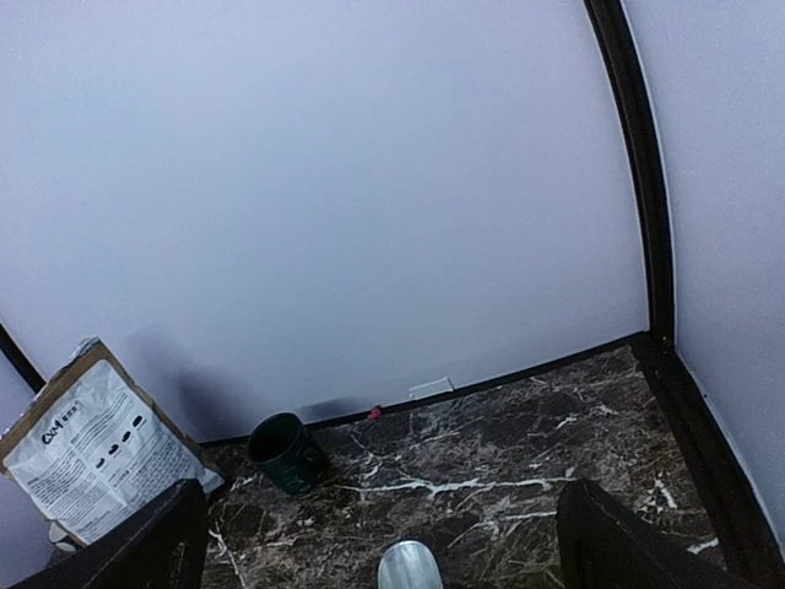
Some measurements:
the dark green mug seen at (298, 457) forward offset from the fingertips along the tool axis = 302 mm
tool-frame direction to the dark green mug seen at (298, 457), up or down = down
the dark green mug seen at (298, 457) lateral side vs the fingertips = left
